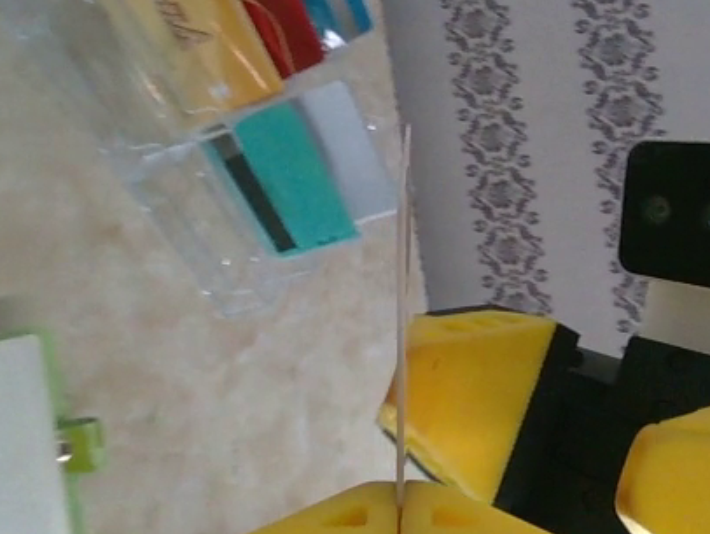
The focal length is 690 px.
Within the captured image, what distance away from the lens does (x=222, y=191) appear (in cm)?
38.6

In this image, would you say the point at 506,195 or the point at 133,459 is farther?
the point at 506,195

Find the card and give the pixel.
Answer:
(403,298)

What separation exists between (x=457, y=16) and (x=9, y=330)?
22.51 inches

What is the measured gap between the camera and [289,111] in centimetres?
35.7

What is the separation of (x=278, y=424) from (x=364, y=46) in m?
0.36

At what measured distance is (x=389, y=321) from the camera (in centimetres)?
60.3

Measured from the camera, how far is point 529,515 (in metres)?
0.20

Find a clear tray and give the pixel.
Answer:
[160, 221]

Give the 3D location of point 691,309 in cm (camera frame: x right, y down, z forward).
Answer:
(9.9, 1.2, 19.6)

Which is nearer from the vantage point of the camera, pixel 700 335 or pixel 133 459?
pixel 700 335

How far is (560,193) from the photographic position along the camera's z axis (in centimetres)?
68.3

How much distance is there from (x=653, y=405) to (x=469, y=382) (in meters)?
0.06

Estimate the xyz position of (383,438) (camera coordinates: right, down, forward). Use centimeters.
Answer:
(2.4, 14.1, 56.6)

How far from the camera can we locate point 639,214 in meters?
0.20

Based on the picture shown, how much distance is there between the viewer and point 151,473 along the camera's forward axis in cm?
34.4

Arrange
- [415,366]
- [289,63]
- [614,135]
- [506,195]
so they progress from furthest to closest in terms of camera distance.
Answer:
[506,195]
[614,135]
[289,63]
[415,366]

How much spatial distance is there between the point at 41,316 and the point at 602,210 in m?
0.53

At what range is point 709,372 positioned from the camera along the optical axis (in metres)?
0.18
